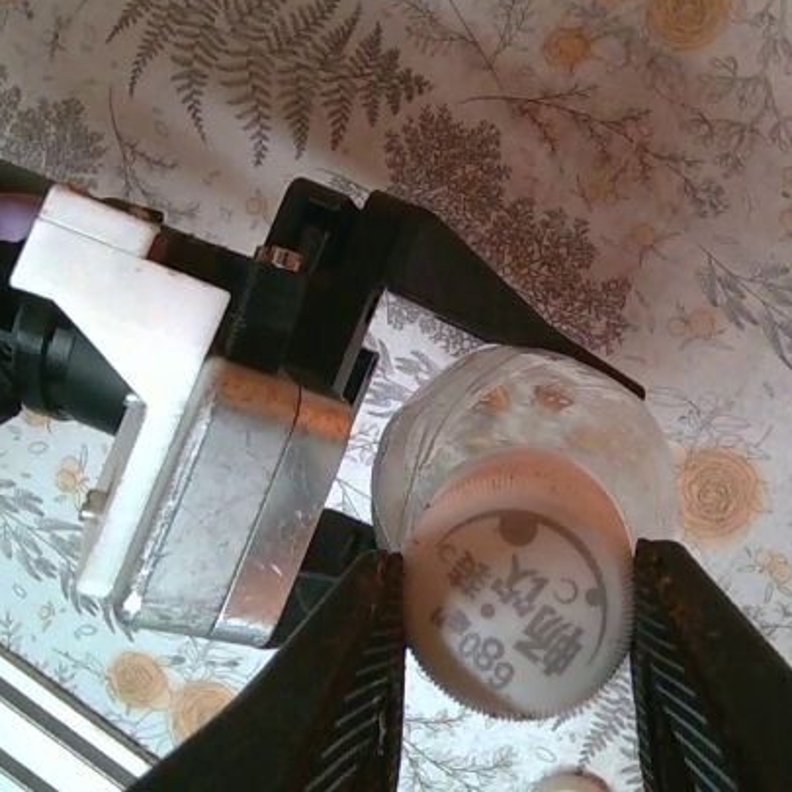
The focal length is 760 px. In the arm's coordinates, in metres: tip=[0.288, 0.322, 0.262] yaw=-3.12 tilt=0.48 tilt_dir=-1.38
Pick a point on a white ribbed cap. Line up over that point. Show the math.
White ribbed cap: at (517, 615)
Going straight down, the gripper lands at: (515, 584)
Gap right in the image ≈ 0.001 m
Gap up in the image ≈ -0.002 m
Image right, in the arm's axes = (cos(yaw), sin(yaw)) = (cos(-3.12), sin(-3.12)) = (-1.000, -0.022)
Image up, in the arm's axes = (-sin(yaw), cos(yaw)) = (0.022, -1.000)
Move = gap right · image right + gap up · image up = 0.001 · (-1.000, -0.022) + (-0.002) · (0.022, -1.000) = (-0.001, 0.002) m
New position = tip + move = (0.288, 0.322) + (-0.001, 0.002) = (0.287, 0.324) m
Distance to move = √((-0.001)² + 0.002²) = 0.002 m
Lined up to begin with (within 0.02 m)? 0.002 < 0.02, so yes
